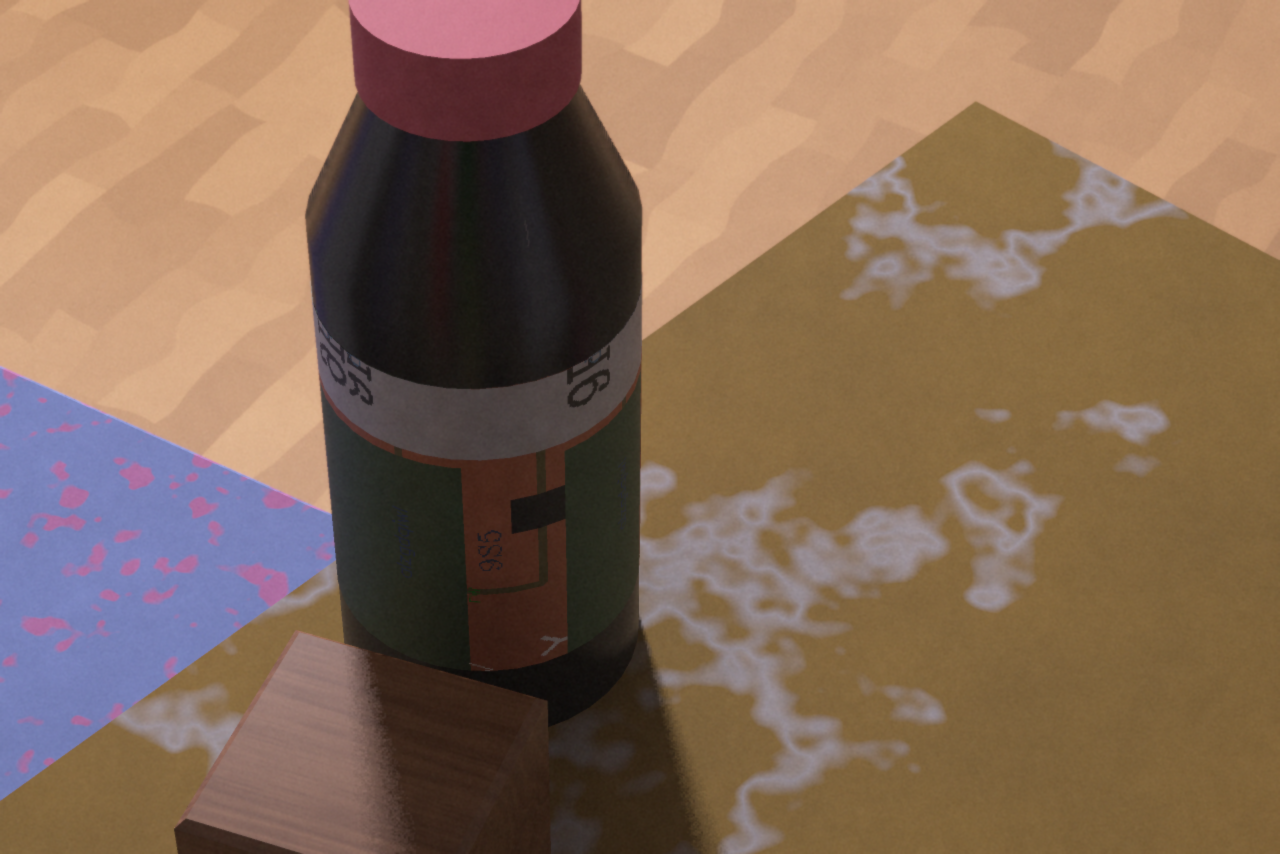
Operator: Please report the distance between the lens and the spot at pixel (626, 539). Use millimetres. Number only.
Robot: 434
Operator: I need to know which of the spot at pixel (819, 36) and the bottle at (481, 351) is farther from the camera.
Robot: spot at pixel (819, 36)
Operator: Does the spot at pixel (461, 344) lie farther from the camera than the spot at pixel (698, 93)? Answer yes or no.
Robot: No.
